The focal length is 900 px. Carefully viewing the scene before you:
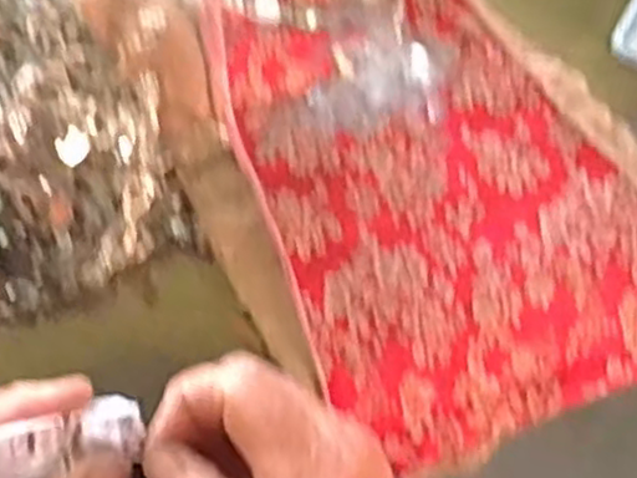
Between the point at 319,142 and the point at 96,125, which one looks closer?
the point at 96,125

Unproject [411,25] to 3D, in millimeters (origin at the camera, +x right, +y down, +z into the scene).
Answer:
(55, -128, 537)

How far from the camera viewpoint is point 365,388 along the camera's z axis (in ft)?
1.457

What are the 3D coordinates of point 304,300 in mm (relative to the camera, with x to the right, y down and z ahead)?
(-8, 30, 447)

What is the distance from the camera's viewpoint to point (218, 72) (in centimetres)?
48.0

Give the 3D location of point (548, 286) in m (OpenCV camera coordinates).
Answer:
(0.116, 0.024, 0.468)

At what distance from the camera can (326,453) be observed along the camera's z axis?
28.9 cm

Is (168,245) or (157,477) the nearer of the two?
(157,477)

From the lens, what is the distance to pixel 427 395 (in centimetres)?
45.8

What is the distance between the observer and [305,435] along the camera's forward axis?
0.952ft

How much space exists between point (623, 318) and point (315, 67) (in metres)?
0.214

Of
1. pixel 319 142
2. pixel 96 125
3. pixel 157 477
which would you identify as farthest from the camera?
pixel 319 142

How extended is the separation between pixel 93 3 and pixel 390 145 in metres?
0.177

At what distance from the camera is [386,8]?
53.1 centimetres

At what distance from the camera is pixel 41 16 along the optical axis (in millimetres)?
460

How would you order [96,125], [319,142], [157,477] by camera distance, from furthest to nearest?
[319,142] > [96,125] > [157,477]

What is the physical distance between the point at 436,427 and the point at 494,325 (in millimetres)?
59

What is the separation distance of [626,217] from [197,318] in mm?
231

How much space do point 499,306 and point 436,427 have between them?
0.069 metres

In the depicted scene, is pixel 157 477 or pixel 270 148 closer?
pixel 157 477

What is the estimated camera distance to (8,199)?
0.436 m

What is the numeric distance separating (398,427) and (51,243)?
0.647ft

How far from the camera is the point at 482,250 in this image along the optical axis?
0.471m
